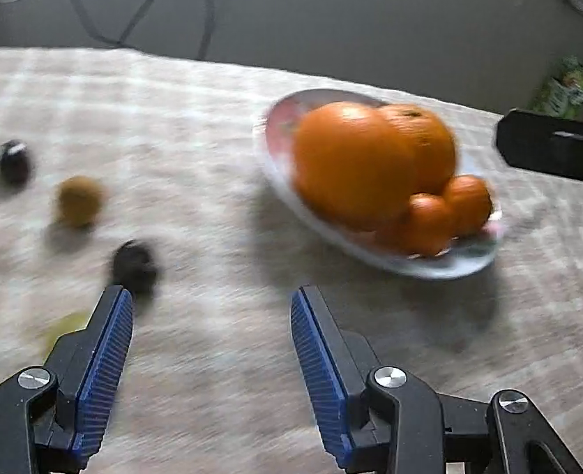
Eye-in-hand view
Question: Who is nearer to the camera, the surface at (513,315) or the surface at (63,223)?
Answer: The surface at (63,223)

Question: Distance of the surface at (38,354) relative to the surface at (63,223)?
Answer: 7.9 centimetres

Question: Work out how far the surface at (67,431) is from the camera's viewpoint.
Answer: 6.6 centimetres

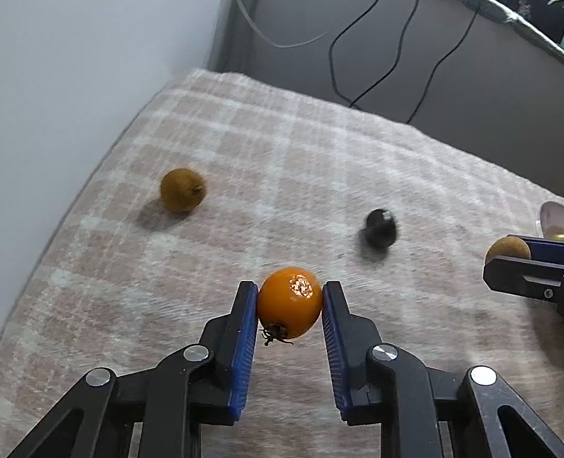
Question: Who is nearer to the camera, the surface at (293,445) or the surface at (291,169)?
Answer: The surface at (293,445)

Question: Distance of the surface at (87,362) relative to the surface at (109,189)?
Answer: 11.0 centimetres

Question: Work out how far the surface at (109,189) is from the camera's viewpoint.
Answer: 18.6 centimetres

